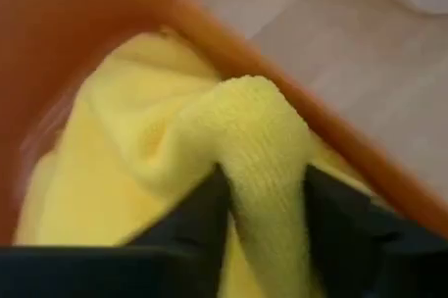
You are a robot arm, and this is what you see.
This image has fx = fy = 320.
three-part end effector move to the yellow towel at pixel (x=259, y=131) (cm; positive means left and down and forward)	(+0.2, -2.3, -1.3)
